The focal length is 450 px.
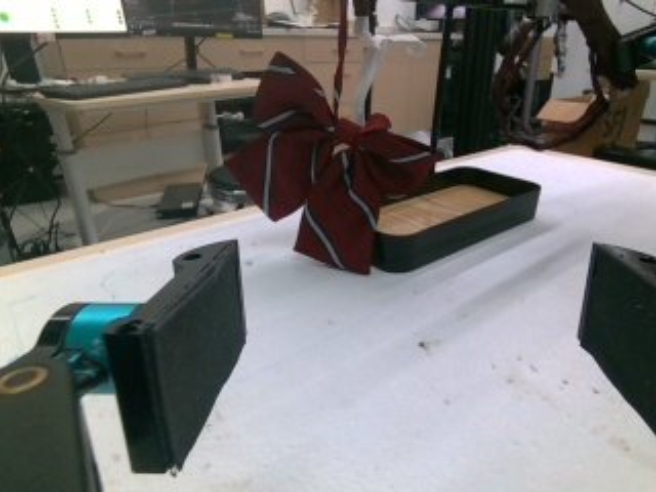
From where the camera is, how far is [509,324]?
0.261m

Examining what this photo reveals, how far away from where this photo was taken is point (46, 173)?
92.24 inches

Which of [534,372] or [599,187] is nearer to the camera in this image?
[534,372]

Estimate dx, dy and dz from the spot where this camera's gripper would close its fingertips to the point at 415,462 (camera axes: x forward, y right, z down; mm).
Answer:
(66, 15, 81)

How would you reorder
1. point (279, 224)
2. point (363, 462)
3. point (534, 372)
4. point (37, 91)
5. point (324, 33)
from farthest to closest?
point (324, 33) → point (37, 91) → point (279, 224) → point (534, 372) → point (363, 462)

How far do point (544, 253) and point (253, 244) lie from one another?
0.238 metres

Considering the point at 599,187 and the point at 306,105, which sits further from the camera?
the point at 599,187

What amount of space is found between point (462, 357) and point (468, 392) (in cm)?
2.7

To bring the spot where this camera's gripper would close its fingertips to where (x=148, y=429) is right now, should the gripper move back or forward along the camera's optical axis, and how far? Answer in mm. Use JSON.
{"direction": "back", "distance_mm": 37}

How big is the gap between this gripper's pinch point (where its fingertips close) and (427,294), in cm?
19.2

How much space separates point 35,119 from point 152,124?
1.806 ft

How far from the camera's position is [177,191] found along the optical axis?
7.877 feet

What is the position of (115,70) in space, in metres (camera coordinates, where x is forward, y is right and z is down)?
(2.183, -0.991, -0.825)

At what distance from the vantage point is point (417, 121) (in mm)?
3122

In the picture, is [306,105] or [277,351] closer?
[277,351]

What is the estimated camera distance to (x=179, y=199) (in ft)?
7.462

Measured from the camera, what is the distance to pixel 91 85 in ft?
4.611

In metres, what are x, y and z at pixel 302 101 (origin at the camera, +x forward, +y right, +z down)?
(0.302, -0.017, -0.097)

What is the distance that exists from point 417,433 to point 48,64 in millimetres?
2489

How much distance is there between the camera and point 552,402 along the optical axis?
203 mm

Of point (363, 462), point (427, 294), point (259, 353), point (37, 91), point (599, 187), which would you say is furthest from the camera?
point (37, 91)

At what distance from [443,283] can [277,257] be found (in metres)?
0.130

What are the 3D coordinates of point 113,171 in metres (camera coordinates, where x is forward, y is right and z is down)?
(1.747, -0.799, -0.281)

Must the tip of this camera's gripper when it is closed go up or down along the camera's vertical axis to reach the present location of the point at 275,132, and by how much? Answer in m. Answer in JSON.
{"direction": "up", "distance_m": 0.087}

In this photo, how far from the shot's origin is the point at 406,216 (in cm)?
40.0

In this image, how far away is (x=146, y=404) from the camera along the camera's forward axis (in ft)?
0.242

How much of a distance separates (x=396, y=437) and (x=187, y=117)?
7.494 feet
